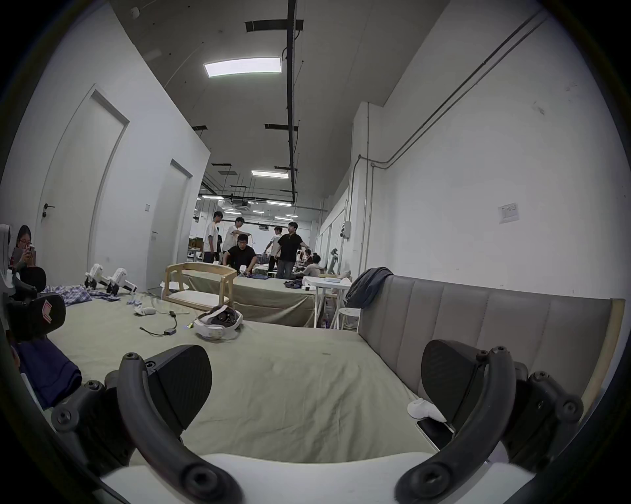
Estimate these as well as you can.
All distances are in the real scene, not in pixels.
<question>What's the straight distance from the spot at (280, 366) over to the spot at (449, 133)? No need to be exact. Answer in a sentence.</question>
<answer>The Euclidean distance from the spot at (280, 366) to the spot at (449, 133) measures 3.0 m.</answer>
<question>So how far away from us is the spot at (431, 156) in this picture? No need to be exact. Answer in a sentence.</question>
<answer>The range from the camera to the spot at (431, 156) is 2.2 m.</answer>
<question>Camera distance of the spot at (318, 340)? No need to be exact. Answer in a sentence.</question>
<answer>From where the picture was taken, the spot at (318, 340) is about 0.9 m away.</answer>
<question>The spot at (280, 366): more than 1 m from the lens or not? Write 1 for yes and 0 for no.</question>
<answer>0</answer>
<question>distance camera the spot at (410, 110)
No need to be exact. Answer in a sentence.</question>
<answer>Looking through the camera, the spot at (410, 110) is about 2.7 m away.</answer>
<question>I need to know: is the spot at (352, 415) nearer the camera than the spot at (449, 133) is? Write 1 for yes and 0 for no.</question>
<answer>1</answer>
